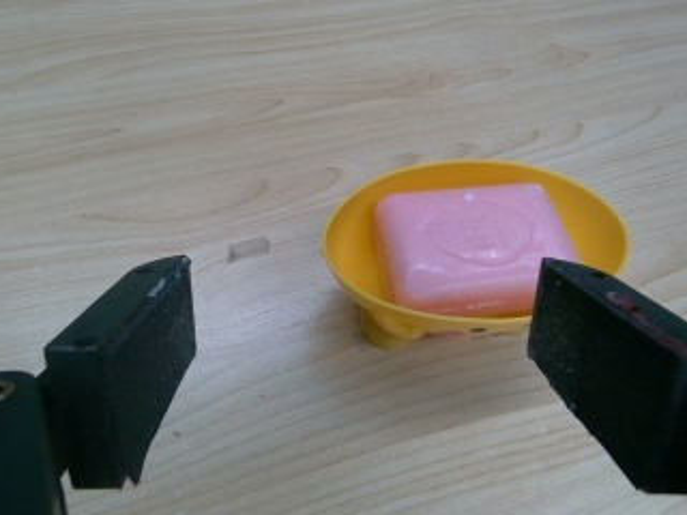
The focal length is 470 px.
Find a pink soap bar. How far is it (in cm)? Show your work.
Location: (466, 239)
Edges: (385, 260), (571, 244)
Apparent size = sqrt((571 - 385)^2 + (260 - 244)^2) = 187 px
Physical size ≈ 7.5 cm
Depth = focal length * physical size / apparent size = 470 * 7.5 / 187 = 18.9 cm
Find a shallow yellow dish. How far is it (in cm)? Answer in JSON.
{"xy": [396, 325], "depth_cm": 18.1}
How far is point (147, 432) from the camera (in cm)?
7.6
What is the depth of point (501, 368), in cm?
21.7
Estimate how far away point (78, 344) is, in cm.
6.5
